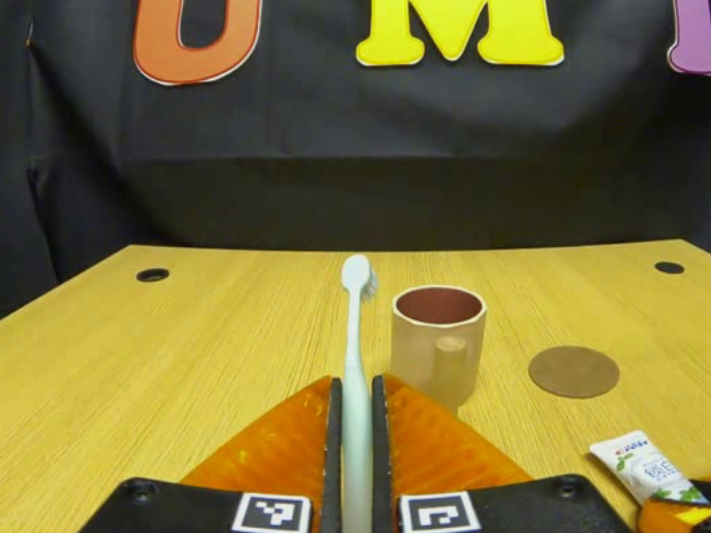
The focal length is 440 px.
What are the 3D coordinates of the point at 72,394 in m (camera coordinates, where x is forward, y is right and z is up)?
(0.318, -0.259, -0.146)

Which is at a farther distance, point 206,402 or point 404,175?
point 404,175

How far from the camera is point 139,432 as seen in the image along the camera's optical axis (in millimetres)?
291

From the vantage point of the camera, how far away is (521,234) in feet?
2.193

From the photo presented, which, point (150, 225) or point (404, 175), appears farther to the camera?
point (150, 225)

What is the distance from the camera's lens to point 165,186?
27.11 inches

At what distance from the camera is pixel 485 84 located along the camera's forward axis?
576mm

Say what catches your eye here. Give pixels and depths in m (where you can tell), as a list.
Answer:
- pale toothbrush (354,358)
- round brown coaster (574,372): 0.355 m
- beige cup (437,342): 0.295 m
- toothpaste (647,468): 0.209 m

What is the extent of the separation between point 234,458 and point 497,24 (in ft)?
2.288

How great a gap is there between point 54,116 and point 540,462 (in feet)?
3.119

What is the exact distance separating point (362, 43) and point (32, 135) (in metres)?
0.678

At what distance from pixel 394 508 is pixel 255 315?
1.385ft

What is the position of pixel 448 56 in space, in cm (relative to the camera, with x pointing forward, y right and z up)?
(56.9, 14.4, 36.1)

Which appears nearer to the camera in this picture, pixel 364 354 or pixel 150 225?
pixel 364 354

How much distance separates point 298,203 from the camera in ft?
2.217

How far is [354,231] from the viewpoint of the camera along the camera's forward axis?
2.259 feet

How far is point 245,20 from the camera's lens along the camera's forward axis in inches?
22.98

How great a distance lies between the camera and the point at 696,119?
0.540 m
